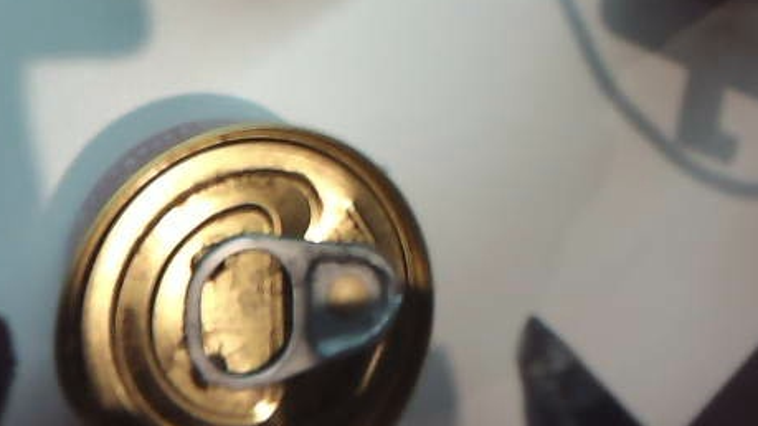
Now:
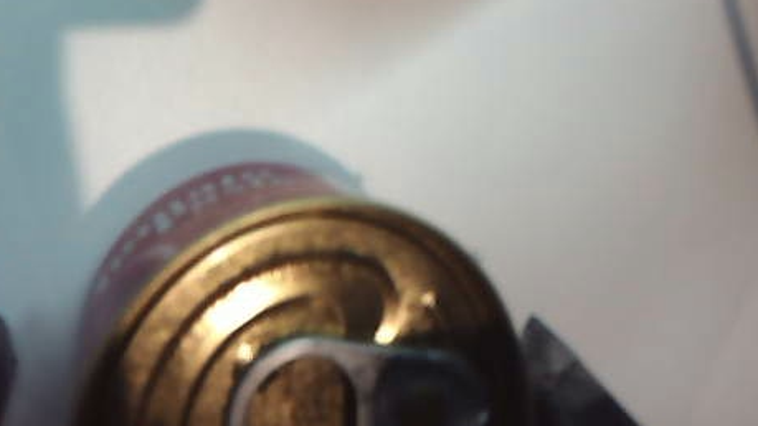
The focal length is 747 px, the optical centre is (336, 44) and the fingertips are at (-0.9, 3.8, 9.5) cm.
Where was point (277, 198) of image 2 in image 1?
[217, 130]
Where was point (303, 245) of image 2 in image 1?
[241, 163]
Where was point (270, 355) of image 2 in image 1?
[218, 250]
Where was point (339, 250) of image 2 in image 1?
[271, 166]
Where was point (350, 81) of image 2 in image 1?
[272, 46]
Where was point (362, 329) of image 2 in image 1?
[294, 229]
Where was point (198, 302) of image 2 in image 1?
[158, 211]
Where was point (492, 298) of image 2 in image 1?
[400, 202]
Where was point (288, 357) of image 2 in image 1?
[233, 250]
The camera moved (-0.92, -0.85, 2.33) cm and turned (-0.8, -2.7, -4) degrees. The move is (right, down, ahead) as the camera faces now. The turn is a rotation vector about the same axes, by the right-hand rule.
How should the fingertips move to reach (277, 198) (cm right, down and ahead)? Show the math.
In image 1: (217, 130)
Lens distortion: small
Without the rotation = (217, 130) rotated by (0.8, 2.7, 4) degrees = (248, 112)
Parallax in y = 112 - 198 = -86 px
Pixels from centre = 112 - 44 = 68 px
Depth = (focal length × move down - pixels from centre × move ahead) / parallax = (747 × (-0.85) - 68 × 2.33) / (-86) = (-634.95 - 158.44) / (-86) = -793.39 / (-86) = 9.2 cm
Right of the camera = (x - centre x) × depth / focal length = (277 - 336) × 9.2 / 747 = -0.7 cm
Down from the camera = (y - centre y) × depth / focal length = (198 - 44) × 9.2 / 747 = 1.9 cm
From the fingertips = (right, down, depth) - fingertips = (-0.7, 1.9, 9.2) - (-0.9, 3.8, 9.5) = (0.2, -1.9, -0.3) cm
Would closing now pinch that exact spot? maybe
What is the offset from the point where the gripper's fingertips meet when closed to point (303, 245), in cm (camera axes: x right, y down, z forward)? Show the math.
In image 1: (241, 163)
Lens distortion: small
Without the rotation = (241, 163) rotated by (0.8, 2.7, 4) degrees = (269, 146)
Parallax in y = 146 - 245 = -99 px
Pixels from centre = 146 - 44 = 102 px
Depth = (focal length × move down - pixels from centre × move ahead) / parallax = (747 × (-0.85) - 102 × 2.33) / (-99) = (-634.95 - 237.66) / (-99) = -872.61 / (-99) = 8.8 cm
Right of the camera = (x - centre x) × depth / focal length = (303 - 336) × 8.8 / 747 = -0.4 cm
Down from the camera = (y - centre y) × depth / focal length = (245 - 44) × 8.8 / 747 = 2.4 cm
From the fingertips = (right, down, depth) - fingertips = (-0.4, 2.4, 8.8) - (-0.9, 3.8, 9.5) = (0.5, -1.4, -0.7) cm
Would closing now pinch that exact spot? maybe
